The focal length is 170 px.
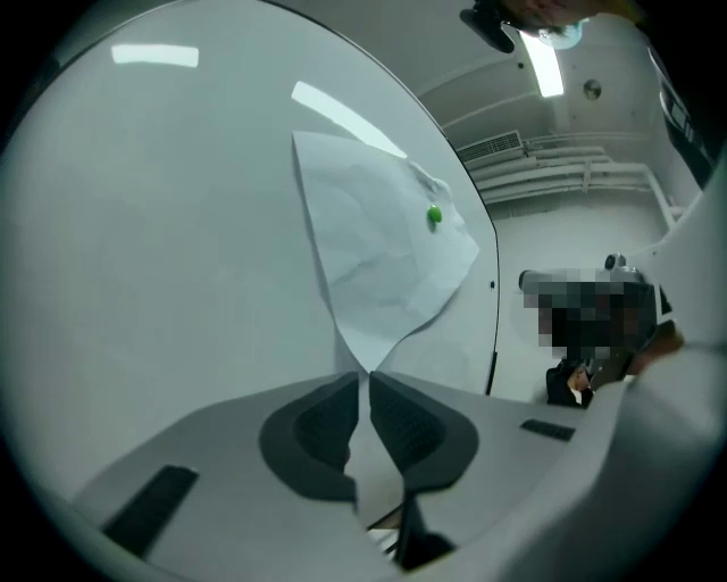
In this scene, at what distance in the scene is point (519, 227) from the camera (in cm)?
154.4

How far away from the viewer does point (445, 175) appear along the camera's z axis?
30.5cm

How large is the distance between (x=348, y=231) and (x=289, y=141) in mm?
89

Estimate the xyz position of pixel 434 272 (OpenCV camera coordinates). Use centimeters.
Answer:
(9.7, -2.4, 22.8)

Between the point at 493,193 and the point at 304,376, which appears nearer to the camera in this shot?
the point at 304,376

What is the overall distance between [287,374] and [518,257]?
2299 mm

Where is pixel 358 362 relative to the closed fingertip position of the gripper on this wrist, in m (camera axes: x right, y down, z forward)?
(-0.013, 0.009, 0.031)

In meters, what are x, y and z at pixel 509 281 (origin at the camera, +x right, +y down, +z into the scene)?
(1.587, -0.088, 1.554)

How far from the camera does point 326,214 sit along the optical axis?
0.12 meters

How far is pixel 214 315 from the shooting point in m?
0.08

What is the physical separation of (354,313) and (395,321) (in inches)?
2.10

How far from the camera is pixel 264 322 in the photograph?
3.77 inches

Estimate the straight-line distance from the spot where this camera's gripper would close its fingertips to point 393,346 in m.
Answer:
0.06

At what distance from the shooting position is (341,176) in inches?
5.31

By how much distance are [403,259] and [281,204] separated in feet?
0.43

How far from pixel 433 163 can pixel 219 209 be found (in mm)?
347

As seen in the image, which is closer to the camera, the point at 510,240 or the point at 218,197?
the point at 218,197

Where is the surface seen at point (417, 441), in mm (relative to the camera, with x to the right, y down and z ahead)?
(24, 70, 61)

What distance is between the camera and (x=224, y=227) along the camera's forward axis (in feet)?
0.27

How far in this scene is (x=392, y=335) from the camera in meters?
0.17

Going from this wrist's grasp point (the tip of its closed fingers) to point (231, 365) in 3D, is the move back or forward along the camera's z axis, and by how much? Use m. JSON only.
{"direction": "back", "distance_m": 0.029}

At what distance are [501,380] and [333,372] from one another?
68.23 inches

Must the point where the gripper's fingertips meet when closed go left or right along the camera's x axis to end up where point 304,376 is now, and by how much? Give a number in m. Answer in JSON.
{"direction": "left", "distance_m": 0.050}

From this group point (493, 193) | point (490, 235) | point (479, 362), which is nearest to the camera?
point (479, 362)

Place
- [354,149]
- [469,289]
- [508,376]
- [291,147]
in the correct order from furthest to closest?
[508,376]
[469,289]
[354,149]
[291,147]

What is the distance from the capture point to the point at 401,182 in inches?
7.53

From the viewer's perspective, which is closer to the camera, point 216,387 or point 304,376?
point 216,387
